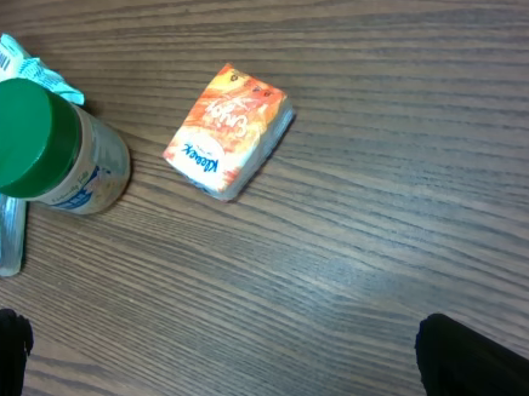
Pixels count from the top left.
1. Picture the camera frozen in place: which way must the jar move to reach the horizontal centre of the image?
right
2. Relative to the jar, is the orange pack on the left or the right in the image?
right
